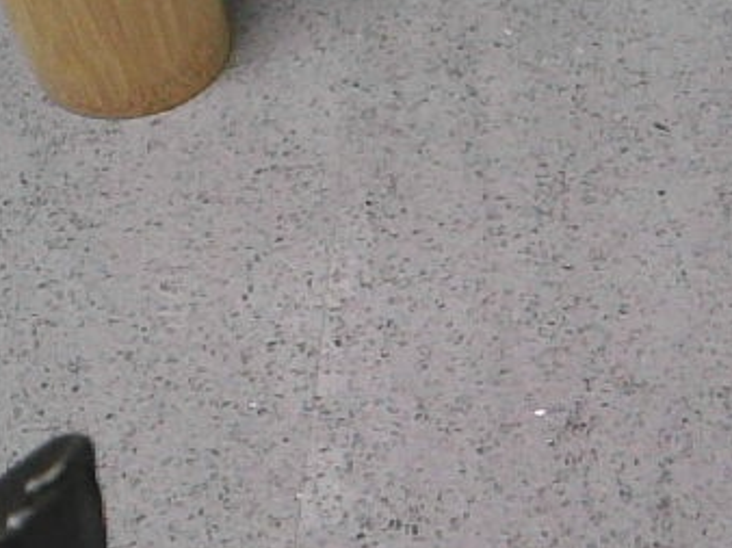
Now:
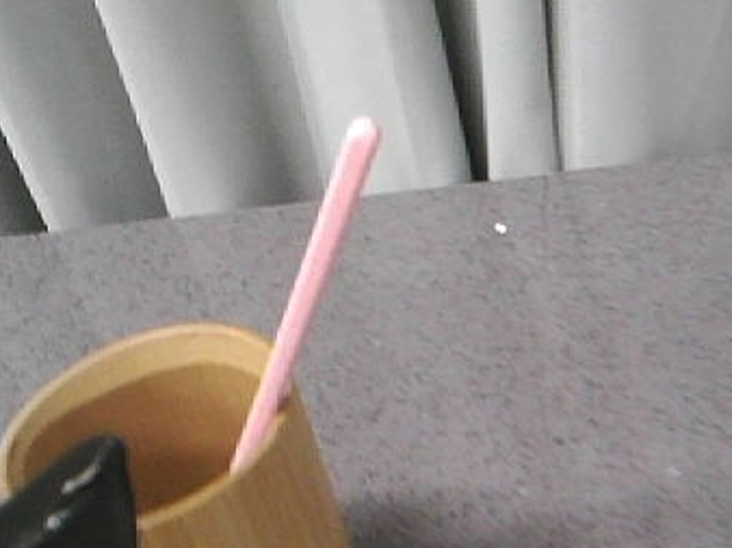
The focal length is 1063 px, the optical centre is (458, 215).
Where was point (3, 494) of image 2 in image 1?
out of view
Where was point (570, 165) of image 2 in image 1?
out of view
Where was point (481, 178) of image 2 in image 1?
out of view
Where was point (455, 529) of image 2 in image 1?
out of view
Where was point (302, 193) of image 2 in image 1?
out of view
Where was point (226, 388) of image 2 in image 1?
out of view
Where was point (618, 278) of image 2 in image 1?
out of view
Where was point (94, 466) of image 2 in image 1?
on the gripper
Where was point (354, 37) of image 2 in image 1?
out of view
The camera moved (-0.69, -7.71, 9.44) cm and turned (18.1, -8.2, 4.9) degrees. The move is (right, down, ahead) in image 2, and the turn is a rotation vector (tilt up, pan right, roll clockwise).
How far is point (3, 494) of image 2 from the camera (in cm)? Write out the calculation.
Match in image 1: out of view, so can't triangulate
Estimated depth ≈ 27.5 cm
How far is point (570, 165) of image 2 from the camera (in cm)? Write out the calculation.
Match in image 1: out of view, so can't triangulate
Estimated depth ≈ 62.0 cm
